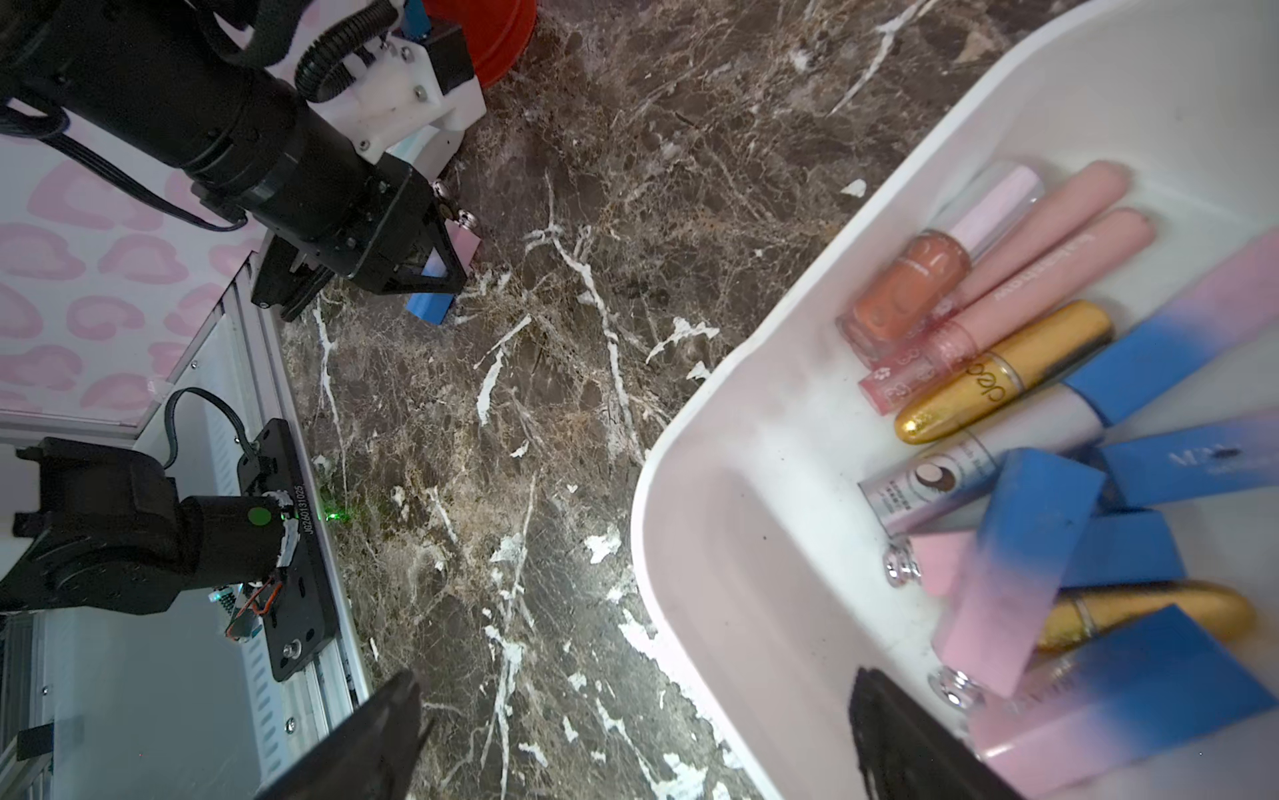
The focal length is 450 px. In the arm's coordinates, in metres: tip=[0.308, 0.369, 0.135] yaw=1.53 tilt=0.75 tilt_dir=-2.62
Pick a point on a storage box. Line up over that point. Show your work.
Storage box: pixel (698, 499)
Spot straight below the gripper: (757, 559)
Offset right in the picture ≈ -0.019 m
Offset up in the picture ≈ 0.025 m
Picture right, in the arm's axes = (cos(yaw), sin(yaw)) = (cos(1.53), sin(1.53)) = (0.041, 0.999)
Picture up, in the arm's axes = (-sin(yaw), cos(yaw)) = (-0.999, 0.041)
Move = offset right × picture right + offset up × picture up = -0.019 × (0.041, 0.999) + 0.025 × (-0.999, 0.041) = (-0.026, -0.018) m
Goal = tip + move = (0.308, 0.369) + (-0.026, -0.018) = (0.282, 0.351) m
Length of the move = √((-0.026)² + (-0.018)²) = 0.032 m
Lined up already (within 0.02 m)? 0.032 ≥ 0.02, so no
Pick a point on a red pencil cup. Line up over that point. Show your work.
Red pencil cup: pixel (488, 27)
Spot straight below the gripper: (757, 559)
Offset right in the picture ≈ -0.183 m
Offset up in the picture ≈ 0.340 m
Picture right, in the arm's axes = (cos(yaw), sin(yaw)) = (cos(1.53), sin(1.53)) = (0.041, 0.999)
Picture up, in the arm's axes = (-sin(yaw), cos(yaw)) = (-0.999, 0.041)
Move = offset right × picture right + offset up × picture up = -0.183 × (0.041, 0.999) + 0.340 × (-0.999, 0.041) = (-0.347, -0.169) m
Goal = tip + move = (0.308, 0.369) + (-0.347, -0.169) = (-0.039, 0.200) m
Length of the move = √((-0.347)² + (-0.169)²) = 0.386 m
Lined up already (within 0.02 m)? 0.386 ≥ 0.02, so no
